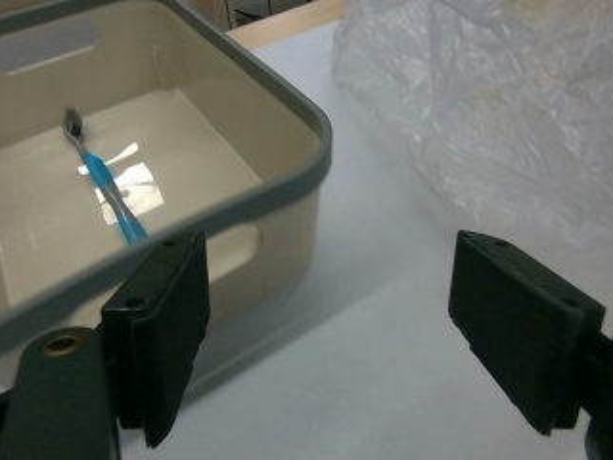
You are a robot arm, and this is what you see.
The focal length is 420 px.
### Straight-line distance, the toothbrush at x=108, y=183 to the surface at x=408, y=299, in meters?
about 0.212 metres

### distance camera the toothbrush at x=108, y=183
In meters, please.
about 0.282 metres

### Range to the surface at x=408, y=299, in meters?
about 0.235 metres

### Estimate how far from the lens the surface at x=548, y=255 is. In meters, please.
about 0.251 metres

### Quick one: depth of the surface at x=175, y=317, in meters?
about 0.078 metres

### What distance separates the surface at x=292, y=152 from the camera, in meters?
about 0.238 metres

